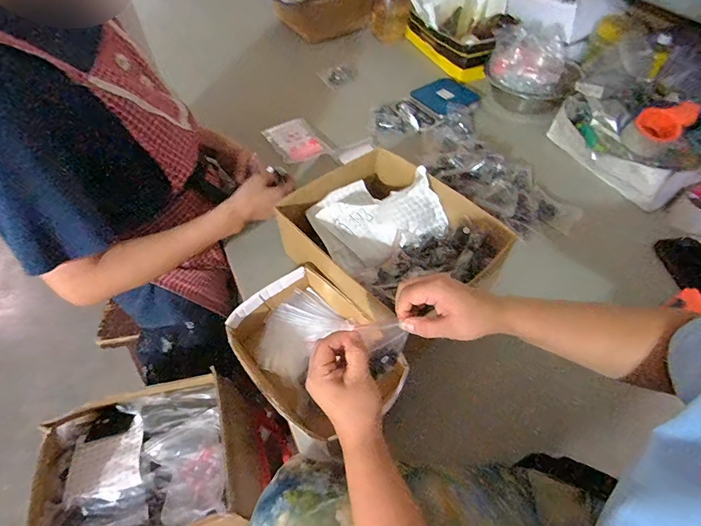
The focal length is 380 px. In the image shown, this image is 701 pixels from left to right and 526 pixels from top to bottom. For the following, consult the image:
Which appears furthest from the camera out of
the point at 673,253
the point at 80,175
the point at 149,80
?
the point at 673,253

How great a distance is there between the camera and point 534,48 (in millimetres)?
992

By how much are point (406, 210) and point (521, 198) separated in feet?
0.853

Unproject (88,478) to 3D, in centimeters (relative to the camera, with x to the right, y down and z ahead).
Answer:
(-44.6, 36.8, 64.2)

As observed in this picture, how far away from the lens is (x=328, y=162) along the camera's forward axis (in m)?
0.926

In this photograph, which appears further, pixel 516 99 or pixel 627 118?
pixel 516 99

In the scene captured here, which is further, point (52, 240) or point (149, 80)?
point (149, 80)

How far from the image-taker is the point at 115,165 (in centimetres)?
54.0

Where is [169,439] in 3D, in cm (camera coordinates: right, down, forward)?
(-32.0, 31.3, 66.7)

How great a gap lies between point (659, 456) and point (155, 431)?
722mm

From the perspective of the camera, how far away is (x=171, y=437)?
0.670 metres

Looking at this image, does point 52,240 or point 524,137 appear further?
point 524,137

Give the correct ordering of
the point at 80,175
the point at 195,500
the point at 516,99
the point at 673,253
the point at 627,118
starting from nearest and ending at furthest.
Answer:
the point at 80,175 → the point at 195,500 → the point at 673,253 → the point at 627,118 → the point at 516,99

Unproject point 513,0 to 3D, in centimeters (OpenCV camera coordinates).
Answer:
(49.1, -78.8, 113.2)

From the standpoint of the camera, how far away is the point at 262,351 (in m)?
0.597

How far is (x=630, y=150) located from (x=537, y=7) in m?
0.624

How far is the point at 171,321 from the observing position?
2.420 ft

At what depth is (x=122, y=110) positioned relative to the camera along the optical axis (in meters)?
0.533

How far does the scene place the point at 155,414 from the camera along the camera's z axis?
2.284ft

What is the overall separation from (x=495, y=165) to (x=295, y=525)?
0.770m

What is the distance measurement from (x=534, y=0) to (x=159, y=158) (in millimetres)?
1157

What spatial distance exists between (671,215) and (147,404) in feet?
3.695

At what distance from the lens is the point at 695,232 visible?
2.532 feet
